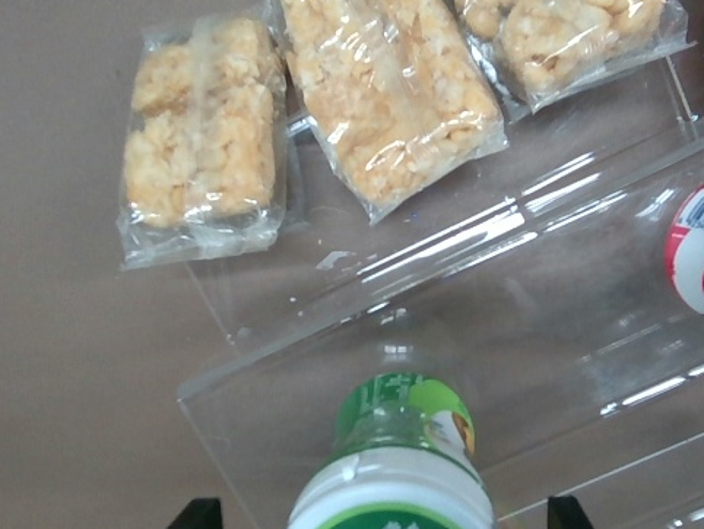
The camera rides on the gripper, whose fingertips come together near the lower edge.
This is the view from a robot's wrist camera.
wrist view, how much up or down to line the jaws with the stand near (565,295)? Up: 4.6 centimetres
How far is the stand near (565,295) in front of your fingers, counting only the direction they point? 11.1 centimetres
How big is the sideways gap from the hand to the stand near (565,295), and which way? Right: 7.4 centimetres
